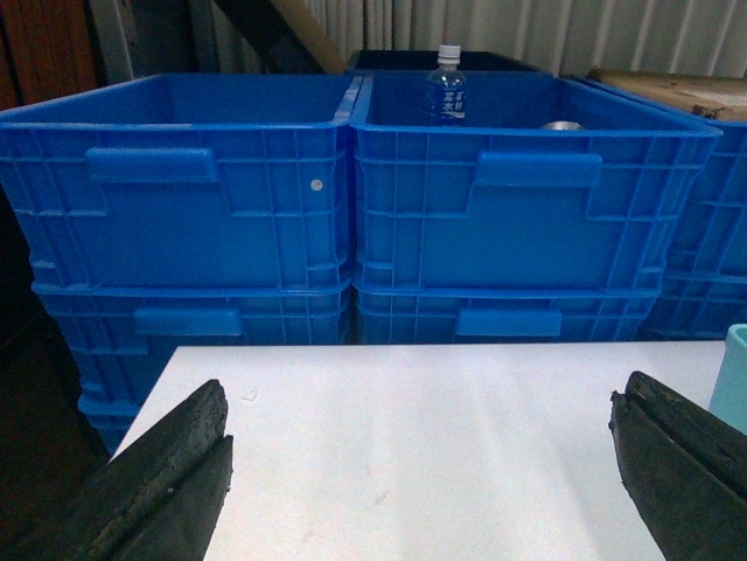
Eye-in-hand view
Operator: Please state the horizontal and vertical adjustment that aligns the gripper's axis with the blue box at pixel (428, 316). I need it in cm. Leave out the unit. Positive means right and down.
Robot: 3.9, 19.6
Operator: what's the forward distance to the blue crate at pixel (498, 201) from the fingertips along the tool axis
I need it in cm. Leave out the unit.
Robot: 32.7
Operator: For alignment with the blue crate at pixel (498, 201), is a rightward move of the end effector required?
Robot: Yes.
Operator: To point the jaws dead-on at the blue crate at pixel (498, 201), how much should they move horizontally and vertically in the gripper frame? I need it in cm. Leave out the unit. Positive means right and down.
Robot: 9.6, 7.4
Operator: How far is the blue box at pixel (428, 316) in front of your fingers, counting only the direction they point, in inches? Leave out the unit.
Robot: 12.8
